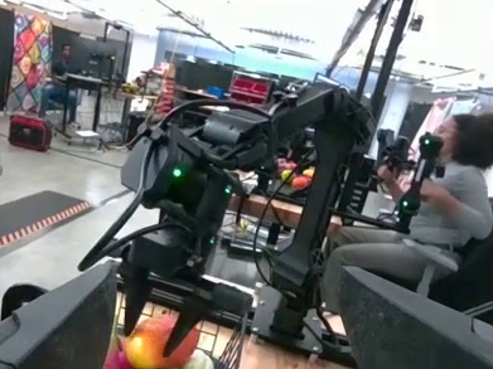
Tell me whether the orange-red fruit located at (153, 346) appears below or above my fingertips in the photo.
Below

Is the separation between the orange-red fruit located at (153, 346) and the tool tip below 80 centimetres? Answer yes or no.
Yes

